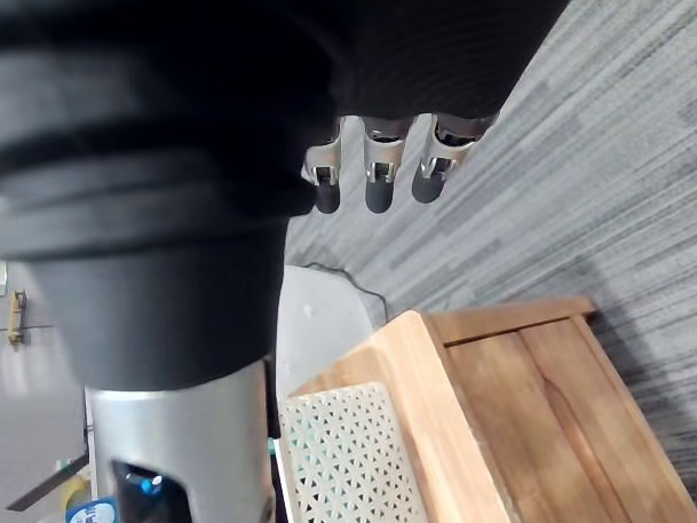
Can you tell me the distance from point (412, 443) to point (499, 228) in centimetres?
53.1

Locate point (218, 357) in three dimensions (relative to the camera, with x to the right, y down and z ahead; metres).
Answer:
(-0.023, 0.017, 0.061)

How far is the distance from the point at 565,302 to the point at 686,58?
0.402 meters

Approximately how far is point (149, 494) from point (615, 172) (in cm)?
74.1

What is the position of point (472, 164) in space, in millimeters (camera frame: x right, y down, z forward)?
(277, -218, 797)

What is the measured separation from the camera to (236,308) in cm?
6.2

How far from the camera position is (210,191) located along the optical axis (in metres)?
0.051

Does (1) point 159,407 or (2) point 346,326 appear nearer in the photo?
(1) point 159,407

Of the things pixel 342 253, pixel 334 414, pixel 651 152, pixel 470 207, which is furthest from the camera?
pixel 342 253

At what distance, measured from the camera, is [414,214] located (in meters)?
0.918

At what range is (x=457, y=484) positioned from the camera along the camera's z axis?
32.2 cm

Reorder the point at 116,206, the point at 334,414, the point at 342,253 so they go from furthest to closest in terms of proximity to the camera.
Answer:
1. the point at 342,253
2. the point at 334,414
3. the point at 116,206

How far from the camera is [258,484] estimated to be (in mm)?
77

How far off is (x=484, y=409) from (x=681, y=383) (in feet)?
1.279

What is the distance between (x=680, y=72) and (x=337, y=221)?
0.862 metres

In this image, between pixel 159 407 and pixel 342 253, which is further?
pixel 342 253

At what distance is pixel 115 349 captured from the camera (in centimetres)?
5.6

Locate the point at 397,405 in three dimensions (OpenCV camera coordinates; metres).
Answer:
(0.055, 0.163, 0.385)

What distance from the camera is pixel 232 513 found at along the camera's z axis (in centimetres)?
7.2

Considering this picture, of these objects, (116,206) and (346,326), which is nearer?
(116,206)

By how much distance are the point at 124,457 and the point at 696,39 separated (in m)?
0.803

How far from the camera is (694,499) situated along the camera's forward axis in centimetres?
49.3

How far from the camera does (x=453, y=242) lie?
0.834 m
